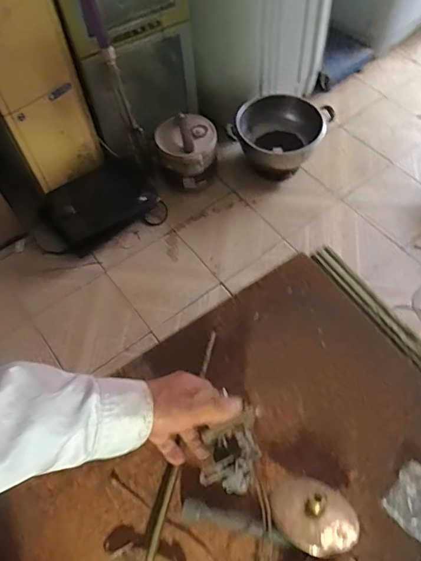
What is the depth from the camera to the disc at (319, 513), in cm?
49.1
